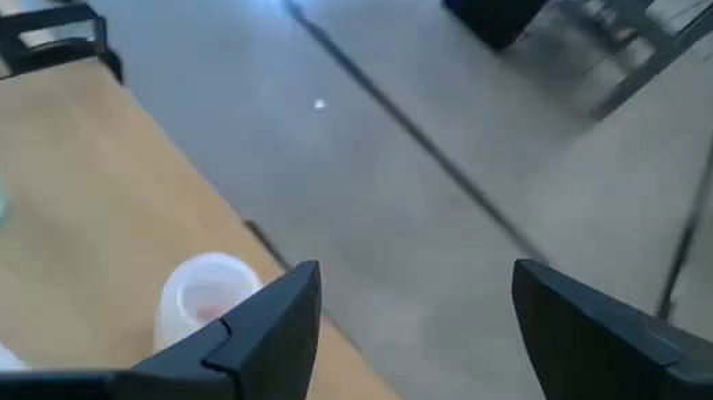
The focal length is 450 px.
Is the whitish bottle located at [208, 296] out past 6 cm from the camera? Write 1 for yes and 0 for no. 1
Compute the depth difference, the spot at pixel [355, 52] minus the spot at pixel [73, 165]. Tell me briefly. By about 170.6 cm.
Give me the range from the camera to the spot at pixel [596, 52]. Tell me briefly. Around 282.8 cm.
Looking at this photo, what's the depth of the spot at pixel [101, 156]? Tell me briefly. 21.4 cm or so.
The spot at pixel [209, 341] is how far from the camera? Tell me briefly. Close to 6.8 cm.
